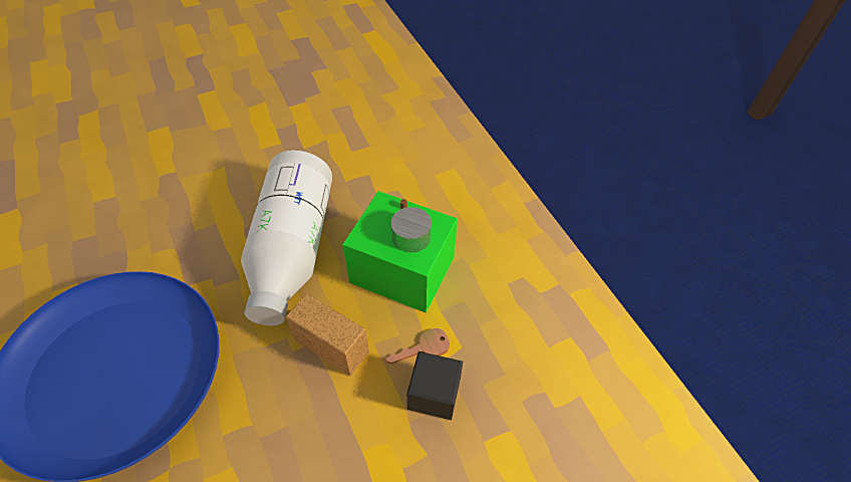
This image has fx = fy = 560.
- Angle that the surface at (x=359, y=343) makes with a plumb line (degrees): 1
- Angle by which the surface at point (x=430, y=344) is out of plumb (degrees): 90
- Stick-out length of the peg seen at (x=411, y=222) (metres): 0.018
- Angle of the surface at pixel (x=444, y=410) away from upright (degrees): 0
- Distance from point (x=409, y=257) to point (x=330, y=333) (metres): 0.081
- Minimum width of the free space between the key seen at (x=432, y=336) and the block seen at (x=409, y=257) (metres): 0.017
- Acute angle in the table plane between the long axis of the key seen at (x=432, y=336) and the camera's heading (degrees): 67
